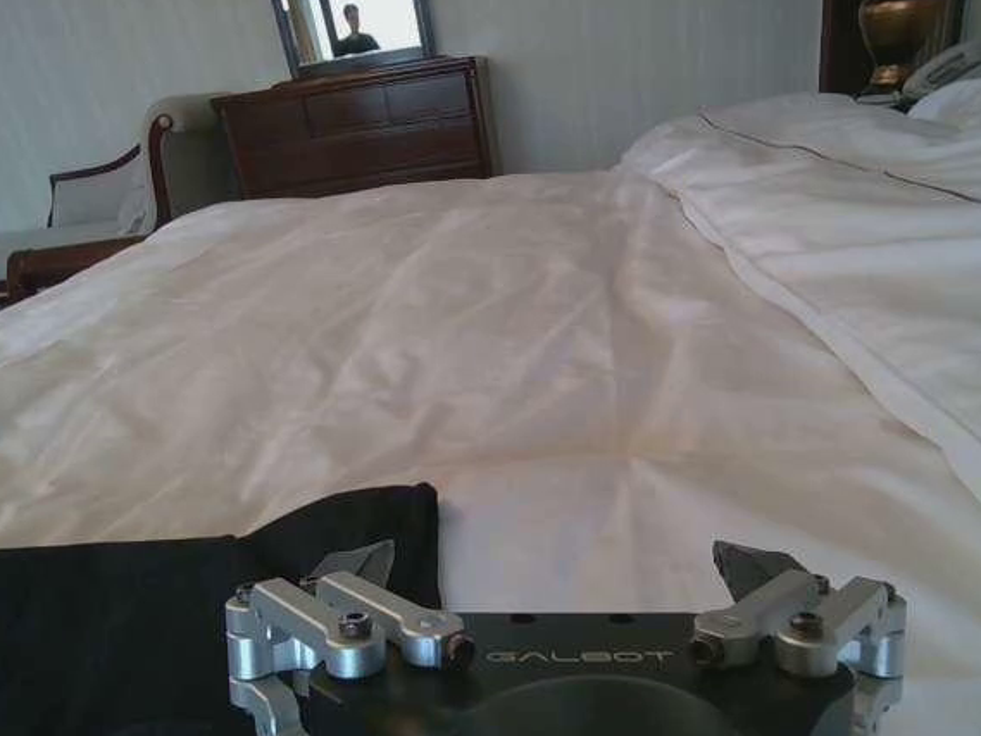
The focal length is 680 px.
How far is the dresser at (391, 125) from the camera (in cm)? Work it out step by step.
Actual span ≈ 113.9 cm
Edge pixels: (229, 144), (486, 114)
Apparent span = √((486 − 229)² + (144 − 114)²) = 259 px
Distance = focal length × actual span / apparent span = 680 × 113.9 / 259 = 299.0 cm
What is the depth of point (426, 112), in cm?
285.7
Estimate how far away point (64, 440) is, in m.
0.562
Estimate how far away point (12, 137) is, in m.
3.416
